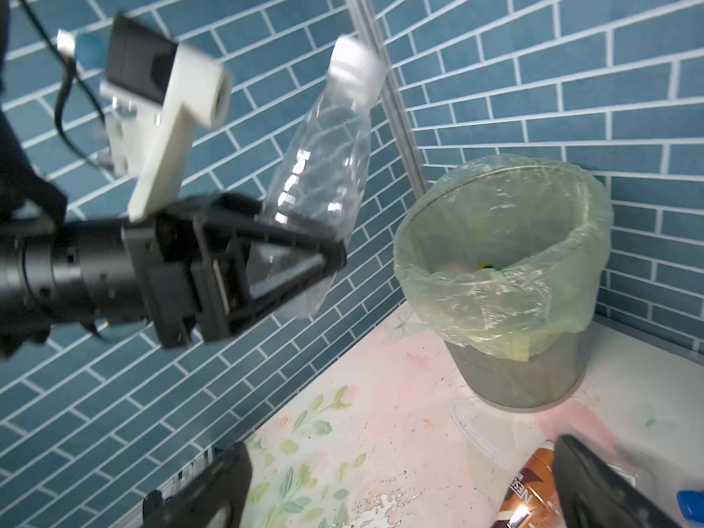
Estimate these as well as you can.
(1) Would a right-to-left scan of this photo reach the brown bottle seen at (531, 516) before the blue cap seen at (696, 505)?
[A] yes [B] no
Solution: B
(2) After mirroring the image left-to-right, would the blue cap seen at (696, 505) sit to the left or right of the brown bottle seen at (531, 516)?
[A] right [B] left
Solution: B
